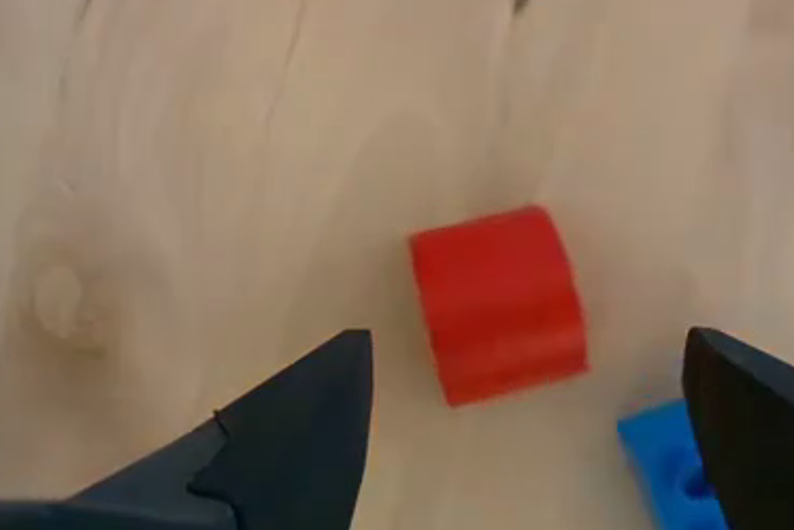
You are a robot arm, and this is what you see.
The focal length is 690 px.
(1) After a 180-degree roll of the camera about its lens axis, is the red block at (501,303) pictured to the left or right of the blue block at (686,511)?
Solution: right
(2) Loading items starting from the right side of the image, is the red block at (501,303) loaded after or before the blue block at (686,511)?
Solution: after
